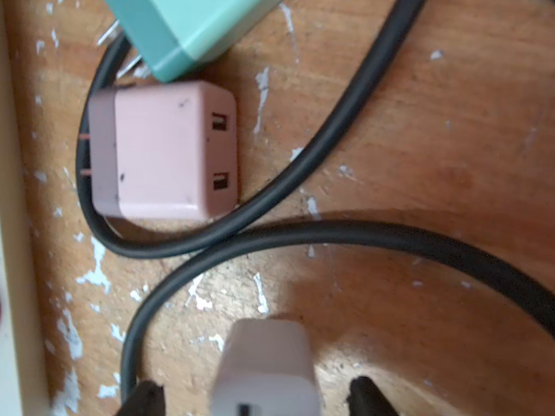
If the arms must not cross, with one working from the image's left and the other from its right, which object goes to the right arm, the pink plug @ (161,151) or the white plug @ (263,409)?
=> The white plug
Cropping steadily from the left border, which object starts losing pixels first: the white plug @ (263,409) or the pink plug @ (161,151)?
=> The pink plug
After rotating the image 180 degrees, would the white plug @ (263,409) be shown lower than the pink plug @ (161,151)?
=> No
